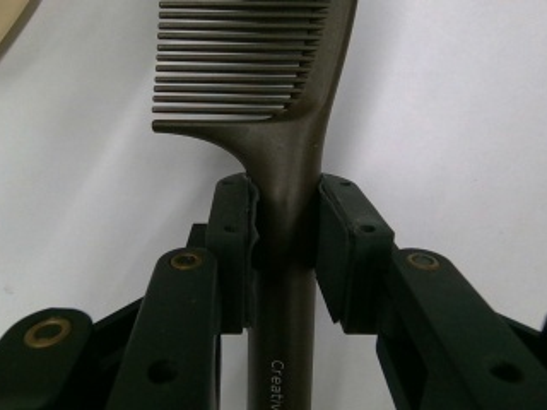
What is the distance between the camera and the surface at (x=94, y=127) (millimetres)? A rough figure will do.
127 mm from the camera.

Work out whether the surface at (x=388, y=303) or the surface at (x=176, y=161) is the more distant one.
The farther one is the surface at (x=176, y=161).

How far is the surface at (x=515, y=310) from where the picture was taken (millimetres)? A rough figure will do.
I'd estimate 128 mm.

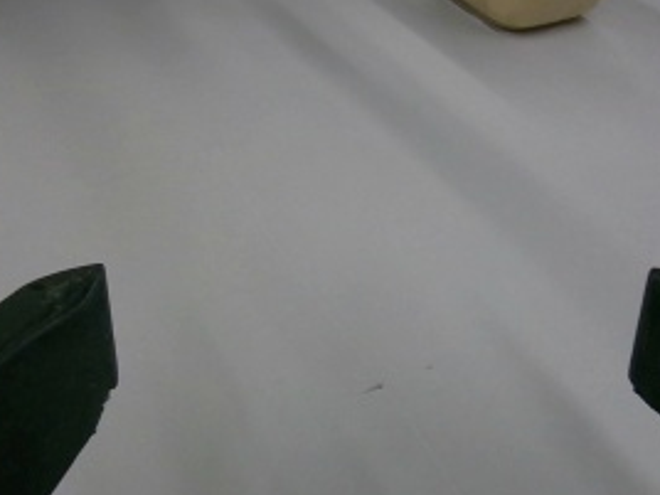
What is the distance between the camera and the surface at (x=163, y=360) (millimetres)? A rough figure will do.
159 mm from the camera.

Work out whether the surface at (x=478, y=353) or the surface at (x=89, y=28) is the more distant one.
The farther one is the surface at (x=89, y=28).

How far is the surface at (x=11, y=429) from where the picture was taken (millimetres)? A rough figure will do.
I'd estimate 60 mm.

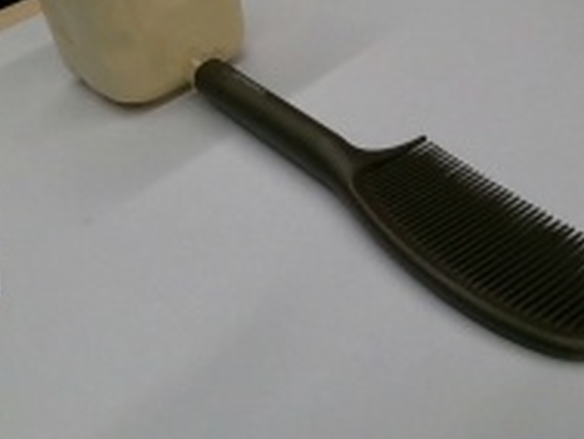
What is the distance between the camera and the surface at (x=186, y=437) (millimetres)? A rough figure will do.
187 mm from the camera.

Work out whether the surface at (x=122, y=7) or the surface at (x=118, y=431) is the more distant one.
The farther one is the surface at (x=122, y=7).

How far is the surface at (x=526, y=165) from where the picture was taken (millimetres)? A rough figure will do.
I'd estimate 254 mm.

